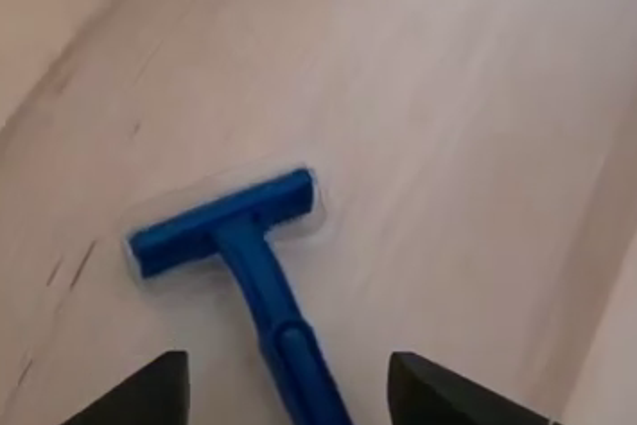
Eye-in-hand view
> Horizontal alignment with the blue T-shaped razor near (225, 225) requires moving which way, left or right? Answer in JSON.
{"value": "left"}
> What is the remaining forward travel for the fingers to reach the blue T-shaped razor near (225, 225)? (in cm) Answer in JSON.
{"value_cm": 2.2}
